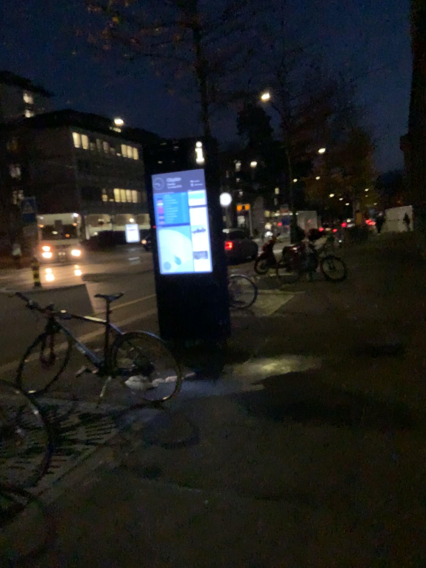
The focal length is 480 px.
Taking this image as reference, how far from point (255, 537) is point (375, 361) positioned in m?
3.01

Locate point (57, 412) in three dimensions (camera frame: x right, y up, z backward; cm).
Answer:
(-127, -111, -391)

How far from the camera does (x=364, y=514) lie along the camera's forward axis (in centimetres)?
240

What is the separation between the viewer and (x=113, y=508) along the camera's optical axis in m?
2.56

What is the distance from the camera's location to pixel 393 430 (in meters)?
3.34

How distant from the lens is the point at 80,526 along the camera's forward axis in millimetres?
2428

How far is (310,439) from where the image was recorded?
3262mm

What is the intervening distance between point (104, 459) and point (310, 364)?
2538mm

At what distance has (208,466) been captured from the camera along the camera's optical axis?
2.96 meters

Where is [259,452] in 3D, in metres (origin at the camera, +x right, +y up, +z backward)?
(0.31, -1.14, -3.11)

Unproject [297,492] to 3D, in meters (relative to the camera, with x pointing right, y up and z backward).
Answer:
(0.47, -1.18, -2.62)

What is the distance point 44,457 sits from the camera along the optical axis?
318cm

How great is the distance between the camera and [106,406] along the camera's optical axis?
4.03 metres

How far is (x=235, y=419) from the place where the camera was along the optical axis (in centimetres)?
366

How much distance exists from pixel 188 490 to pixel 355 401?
1784mm
